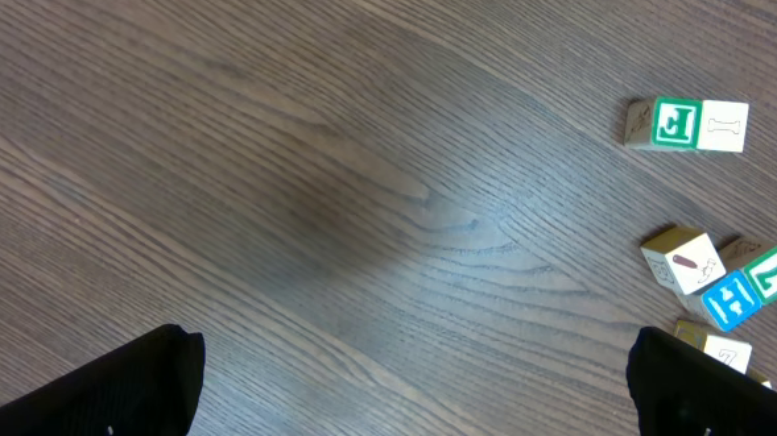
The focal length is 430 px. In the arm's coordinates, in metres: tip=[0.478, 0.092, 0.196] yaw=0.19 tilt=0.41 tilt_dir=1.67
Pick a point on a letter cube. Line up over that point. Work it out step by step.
Letter cube: at (681, 256)
Spot straight below the gripper: (386, 236)
Offset right in the picture: about 0.187 m
Offset up in the picture: about -0.008 m
Picture right, in the arm's axes = (cos(yaw), sin(yaw)) = (cos(0.19), sin(0.19)) = (0.982, 0.189)
Picture up, in the arm's axes = (-sin(yaw), cos(yaw)) = (-0.189, 0.982)
Move = offset right * picture right + offset up * picture up = 0.187 * (0.982, 0.189) + (-0.008) * (-0.189, 0.982) = (0.185, 0.027) m
New position = tip + move = (0.478, 0.092) + (0.185, 0.027) = (0.663, 0.119) m
Length of the move = sqrt(0.185^2 + 0.027^2) = 0.187 m
Already lined up (within 0.02 m)? 0.187 >= 0.02, so no
